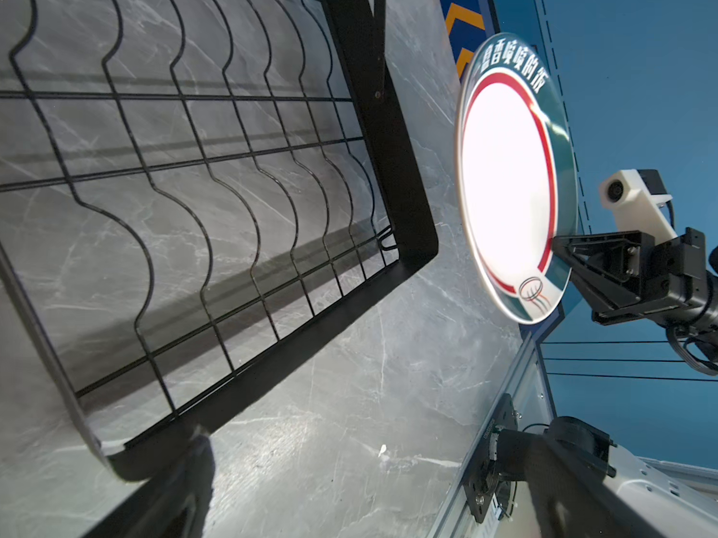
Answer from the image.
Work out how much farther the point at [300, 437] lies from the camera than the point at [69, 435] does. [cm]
9.3 centimeters.

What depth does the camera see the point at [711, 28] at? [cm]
44.8 centimeters.

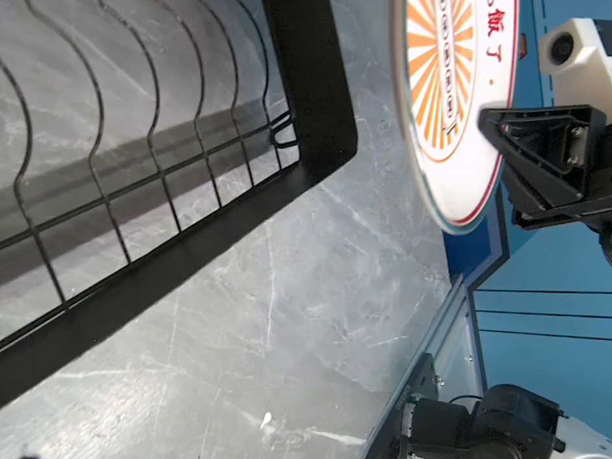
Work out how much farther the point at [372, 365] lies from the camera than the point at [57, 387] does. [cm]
27.8 centimeters.

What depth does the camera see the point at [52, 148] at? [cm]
19.3 centimeters.

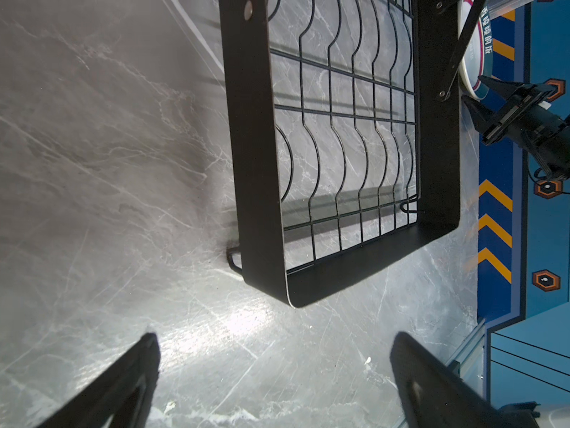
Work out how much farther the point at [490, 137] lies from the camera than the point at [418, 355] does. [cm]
37.3 centimeters.

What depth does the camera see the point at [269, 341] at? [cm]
21.6 centimeters.

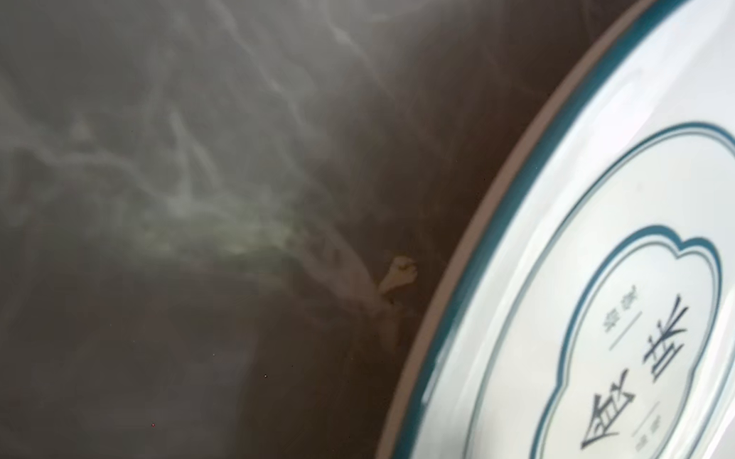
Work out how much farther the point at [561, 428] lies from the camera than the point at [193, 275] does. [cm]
3.5 centimeters.

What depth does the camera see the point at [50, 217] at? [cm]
6.1 centimeters.

